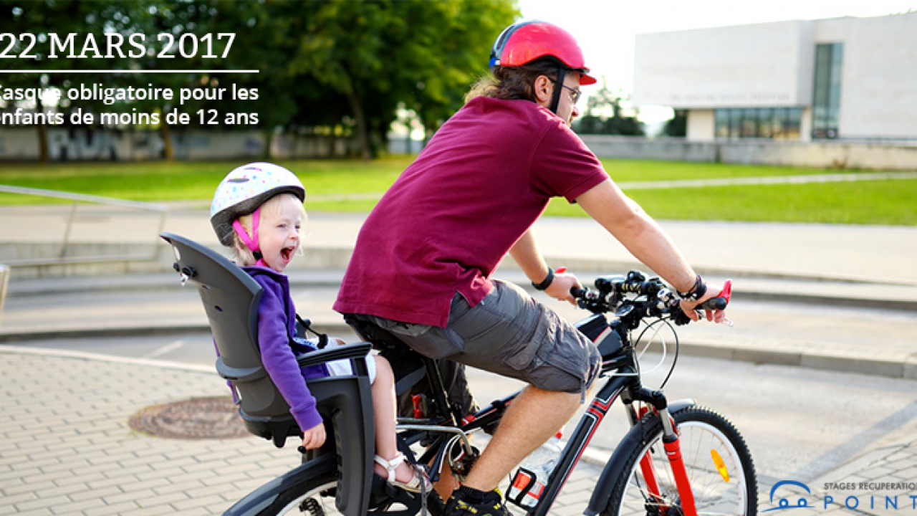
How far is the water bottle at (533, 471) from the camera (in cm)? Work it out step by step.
Endpoints: (560, 431), (522, 509)
Actual size ≈ 28.7 cm
Size in the image = √((560 - 522)² + (509 - 431)²) = 87 px
Focal length ≈ 930 px
Depth = focal length × actual size / size in the image = 930 × 28.7 / 87 = 306.8 cm
